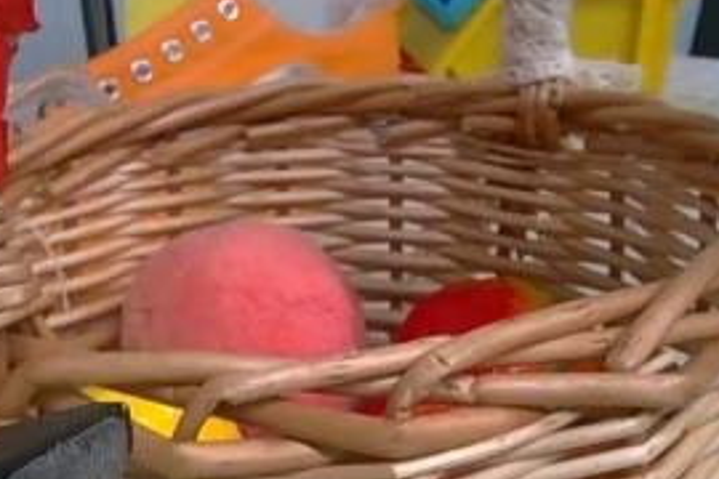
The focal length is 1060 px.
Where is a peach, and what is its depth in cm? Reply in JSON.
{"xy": [240, 294], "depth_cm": 25.5}
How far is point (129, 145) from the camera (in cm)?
27.5
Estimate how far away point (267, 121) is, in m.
0.289
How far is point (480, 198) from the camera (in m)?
0.289
